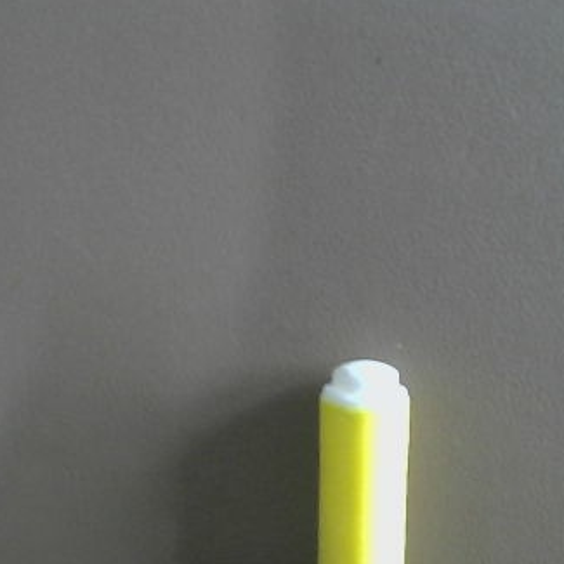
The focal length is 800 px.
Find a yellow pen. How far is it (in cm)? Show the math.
Position in the image: (361, 535)
Opposite edges: (318, 524), (405, 525)
Size in the image = √((405 - 318)² + (525 - 524)²) = 87 px
Physical size ≈ 1.6 cm
Depth = focal length · physical size / size in the image = 800 · 1.6 / 87 = 14.7 cm
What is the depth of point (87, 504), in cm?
15.8
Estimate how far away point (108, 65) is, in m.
0.152
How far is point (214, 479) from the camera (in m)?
0.157
